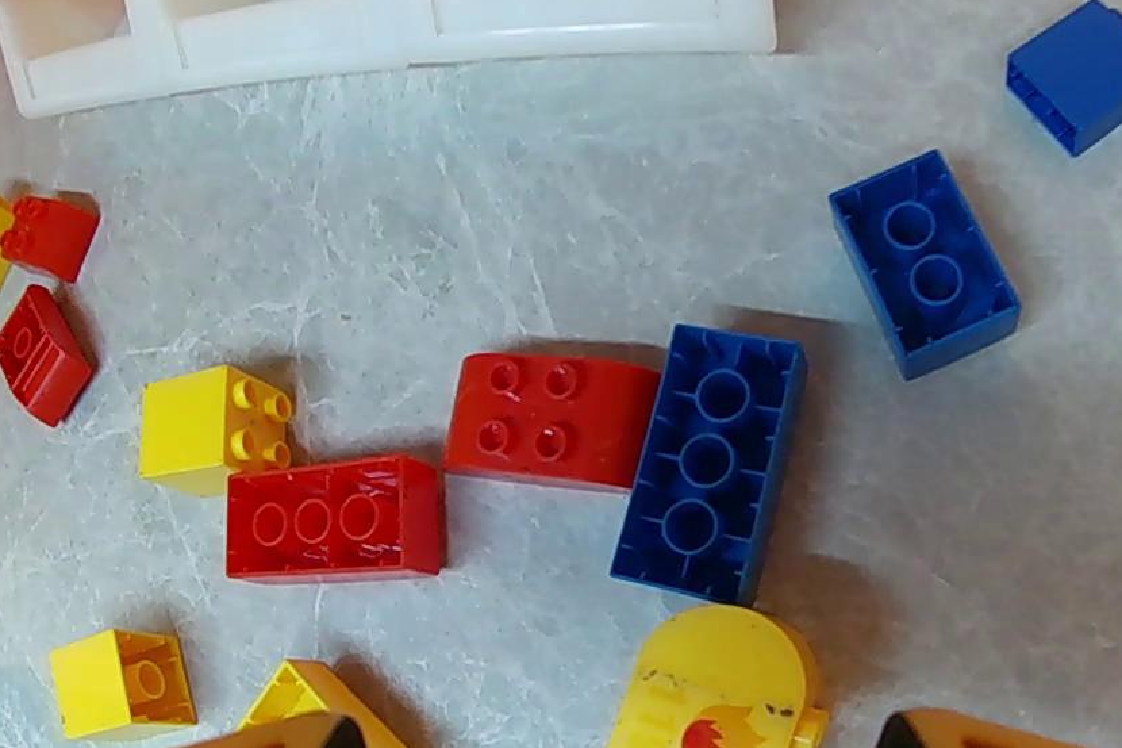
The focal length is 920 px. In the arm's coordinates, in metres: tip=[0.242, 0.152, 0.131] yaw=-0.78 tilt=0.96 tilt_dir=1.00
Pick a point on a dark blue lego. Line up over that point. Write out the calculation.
Dark blue lego: pixel (700, 513)
Spot straight below the gripper: (750, 707)
Gap right in the picture ≈ -0.013 m
Gap up in the picture ≈ 0.047 m
Picture right, in the arm's axes = (cos(yaw), sin(yaw)) = (cos(-0.78), sin(-0.78)) = (0.711, -0.703)
Picture up, in the arm's axes = (-sin(yaw), cos(yaw)) = (0.703, 0.711)
Move = gap right × picture right + gap up × picture up = -0.013 × (0.711, -0.703) + 0.047 × (0.703, 0.711) = (0.024, 0.043) m
Target = tip + move = (0.242, 0.152) + (0.024, 0.043) = (0.266, 0.195) m
Length of the move = √(0.024² + 0.043²) = 0.049 m
Lined up already (within 0.02 m)? 0.049 ≥ 0.02, so no
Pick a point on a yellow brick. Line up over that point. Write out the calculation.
Yellow brick: pixel (118, 681)
Spot straight below the gripper: (750, 707)
Gap right in the picture ≈ -0.192 m
Gap up in the picture ≈ -0.005 m (measured parallel to the ground, though from here the point appears above the landing spot)
Picture right, in the arm's axes = (cos(yaw), sin(yaw)) = (cos(-0.78), sin(-0.78)) = (0.711, -0.703)
Picture up, in the arm's axes = (-sin(yaw), cos(yaw)) = (0.703, 0.711)
Move = gap right × picture right + gap up × picture up = -0.192 × (0.711, -0.703) + (-0.005) × (0.703, 0.711) = (-0.140, 0.131) m
Target = tip + move = (0.242, 0.152) + (-0.140, 0.131) = (0.102, 0.283) m
Length of the move = √((-0.140)² + 0.131²) = 0.192 m
Lined up already (within 0.02 m)? 0.192 ≥ 0.02, so no
